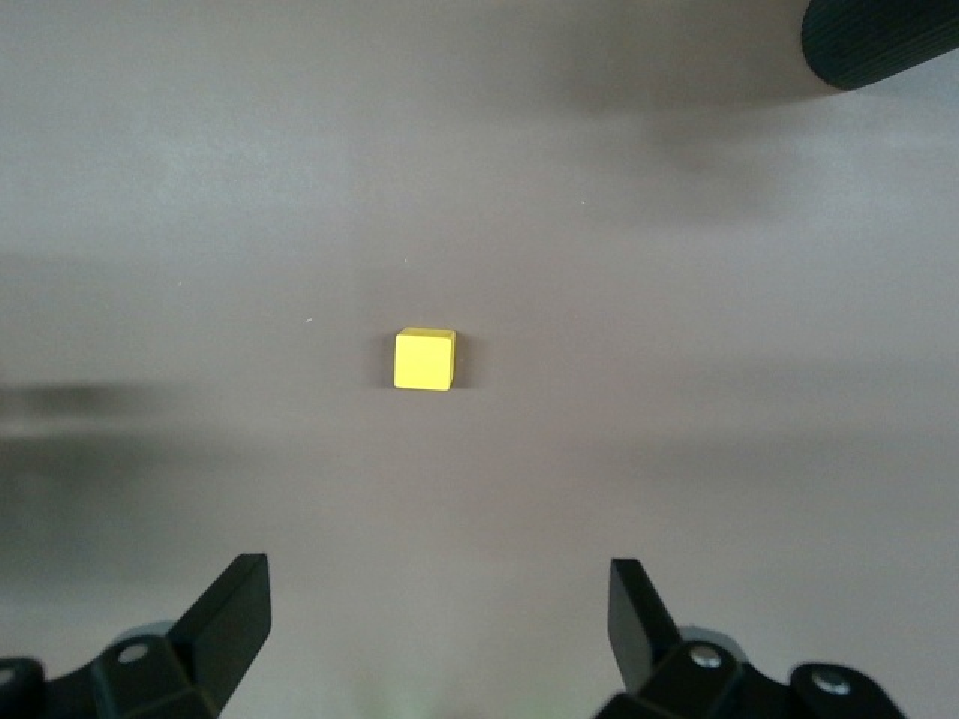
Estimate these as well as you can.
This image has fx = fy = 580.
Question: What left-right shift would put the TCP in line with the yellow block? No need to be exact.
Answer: left 38mm

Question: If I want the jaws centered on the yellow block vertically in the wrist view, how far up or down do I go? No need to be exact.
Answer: up 20mm

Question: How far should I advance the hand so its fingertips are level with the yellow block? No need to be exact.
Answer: approximately 358mm

